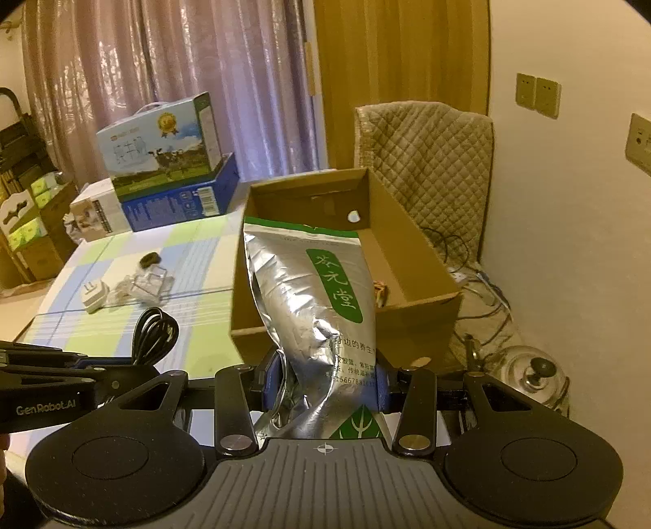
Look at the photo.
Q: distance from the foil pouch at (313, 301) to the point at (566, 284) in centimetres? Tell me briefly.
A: Roughly 70.6 cm.
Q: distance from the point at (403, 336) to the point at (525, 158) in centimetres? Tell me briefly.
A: Roughly 67.5 cm.
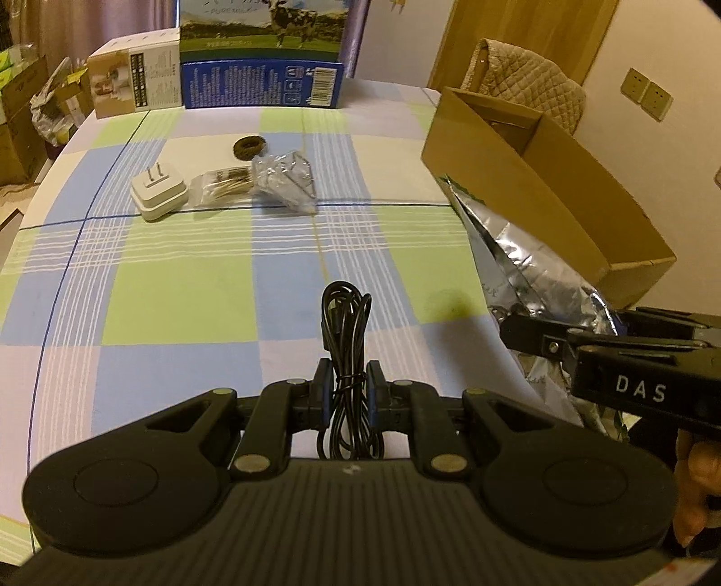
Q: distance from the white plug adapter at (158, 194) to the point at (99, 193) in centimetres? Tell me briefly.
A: Roughly 12.2 cm.
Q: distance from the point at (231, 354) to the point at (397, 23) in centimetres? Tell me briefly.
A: Roughly 112.8 cm.
